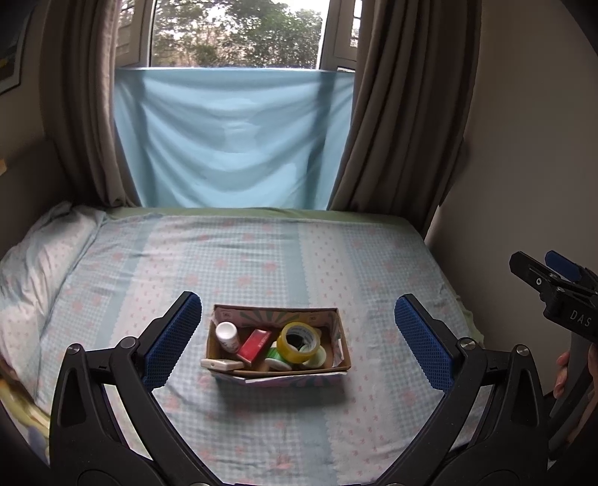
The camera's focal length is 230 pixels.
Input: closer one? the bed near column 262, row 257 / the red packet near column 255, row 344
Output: The red packet.
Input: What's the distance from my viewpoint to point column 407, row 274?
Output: Around 899 millimetres.
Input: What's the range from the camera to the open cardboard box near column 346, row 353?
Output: Around 514 millimetres.
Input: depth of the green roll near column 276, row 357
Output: Around 498 millimetres.
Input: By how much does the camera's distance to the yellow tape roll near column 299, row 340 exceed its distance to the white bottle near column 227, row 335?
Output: Around 73 millimetres.
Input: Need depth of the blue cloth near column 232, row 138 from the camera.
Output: Around 1084 millimetres.
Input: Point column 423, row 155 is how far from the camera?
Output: Around 980 millimetres.
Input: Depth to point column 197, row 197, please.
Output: Around 1224 millimetres.
